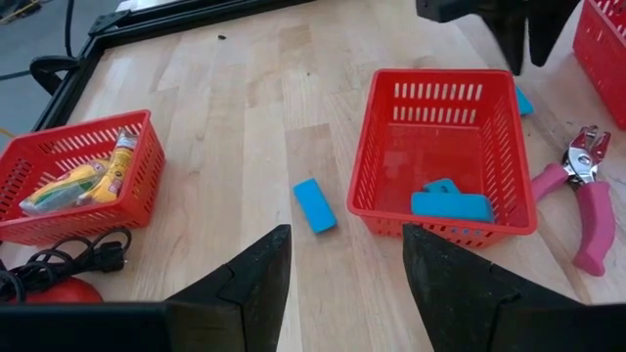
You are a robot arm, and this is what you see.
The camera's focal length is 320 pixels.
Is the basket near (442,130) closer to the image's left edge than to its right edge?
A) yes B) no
B) no

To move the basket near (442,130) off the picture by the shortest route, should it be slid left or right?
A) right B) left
A) right

